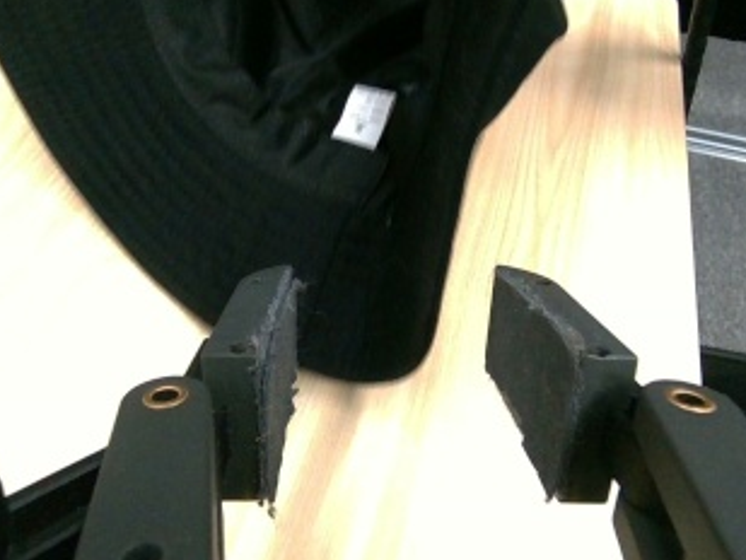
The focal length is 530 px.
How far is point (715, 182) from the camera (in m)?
1.167
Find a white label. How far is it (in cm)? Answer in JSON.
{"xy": [363, 114], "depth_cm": 27.5}
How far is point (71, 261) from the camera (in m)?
0.237
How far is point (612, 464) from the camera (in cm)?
7.6
